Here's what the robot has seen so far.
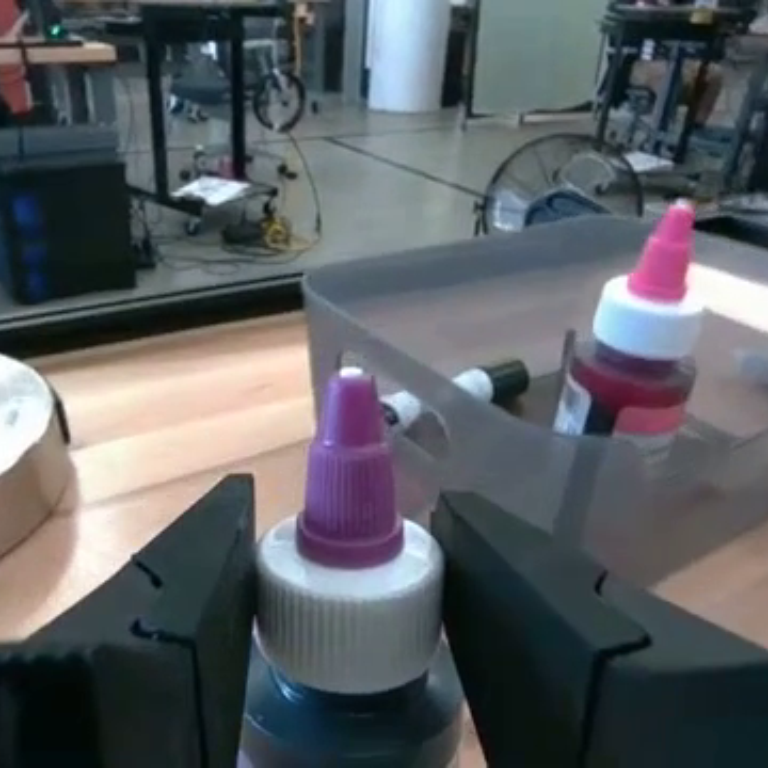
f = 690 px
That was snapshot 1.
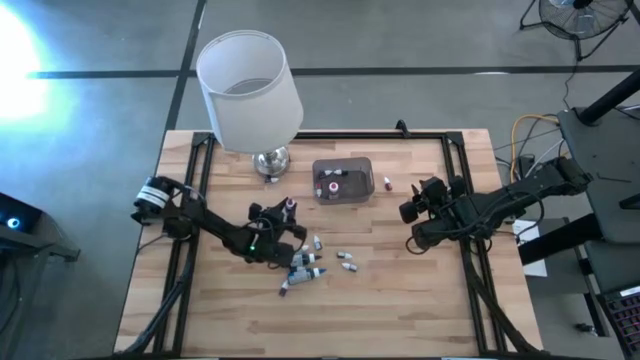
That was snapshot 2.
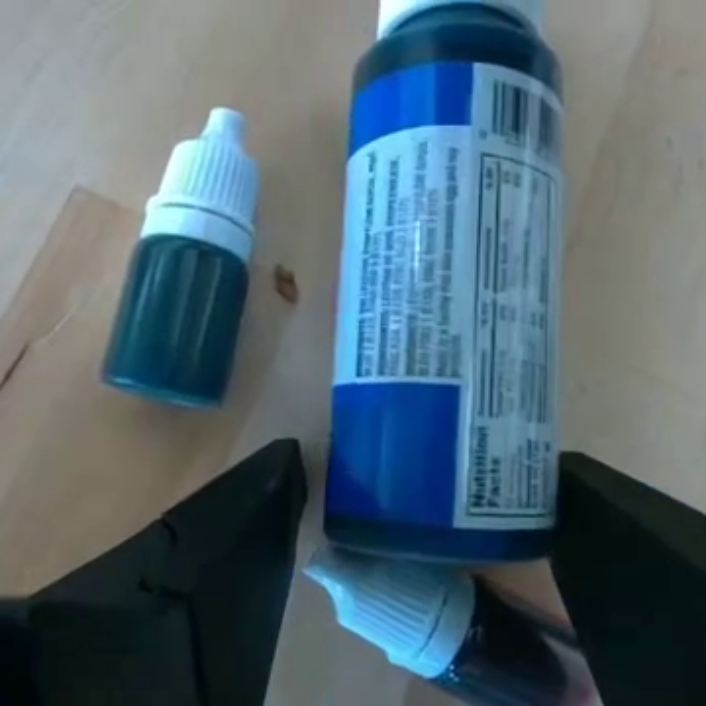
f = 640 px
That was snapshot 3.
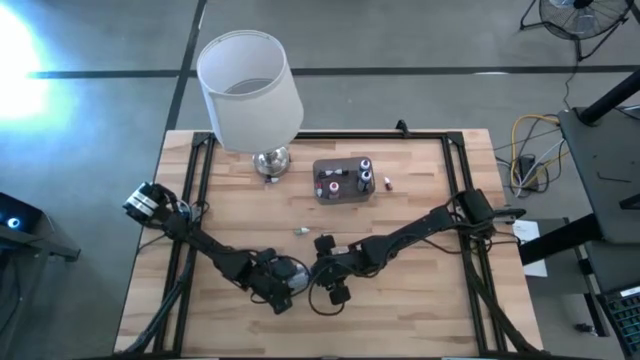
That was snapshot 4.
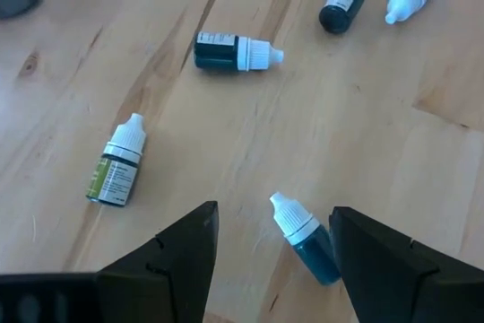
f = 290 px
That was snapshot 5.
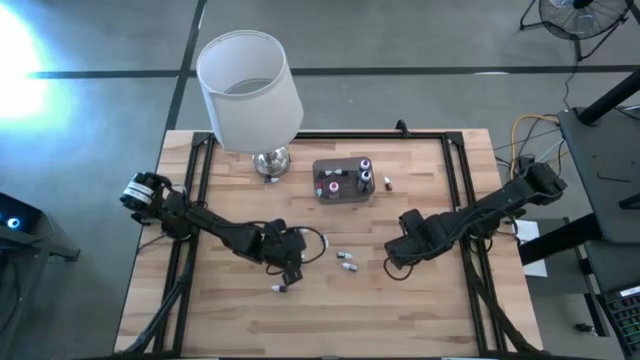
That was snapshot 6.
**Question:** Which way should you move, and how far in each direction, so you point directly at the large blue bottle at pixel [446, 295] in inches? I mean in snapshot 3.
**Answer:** Right: 0.0 inches; up: 1.4 inches

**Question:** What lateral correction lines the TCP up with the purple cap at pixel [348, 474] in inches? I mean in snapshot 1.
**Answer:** Left: 0.1 inches

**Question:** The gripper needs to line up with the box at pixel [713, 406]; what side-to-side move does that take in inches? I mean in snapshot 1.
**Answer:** Right: 7.1 inches

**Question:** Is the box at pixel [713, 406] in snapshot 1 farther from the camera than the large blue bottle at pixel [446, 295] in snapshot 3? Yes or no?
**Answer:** Yes

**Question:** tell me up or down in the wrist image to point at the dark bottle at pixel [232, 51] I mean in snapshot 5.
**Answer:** Up

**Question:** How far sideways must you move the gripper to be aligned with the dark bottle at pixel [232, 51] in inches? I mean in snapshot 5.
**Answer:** Left: 0.7 inches

